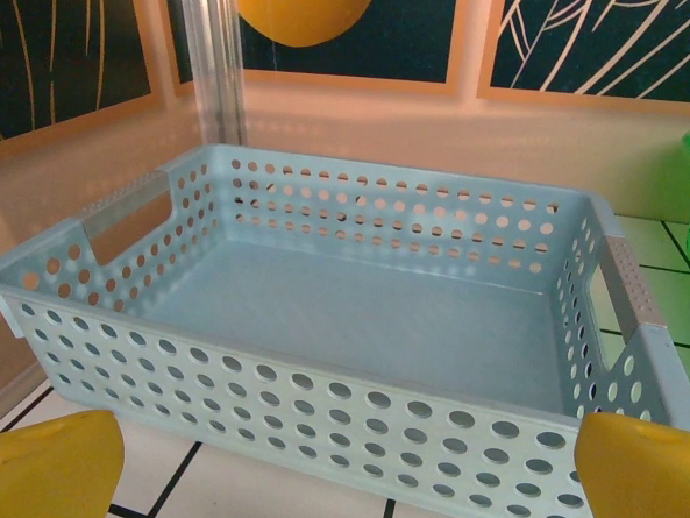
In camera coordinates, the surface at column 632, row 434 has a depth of 7.9cm.
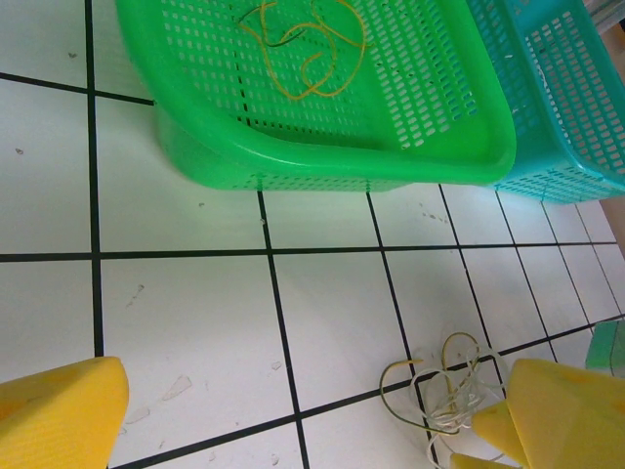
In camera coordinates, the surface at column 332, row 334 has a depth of 25.4cm.
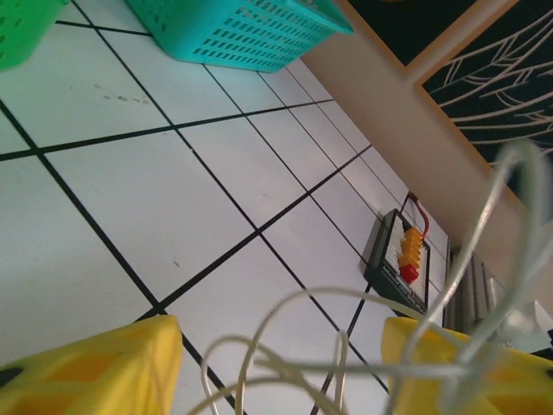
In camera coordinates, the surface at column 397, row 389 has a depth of 8.6cm.
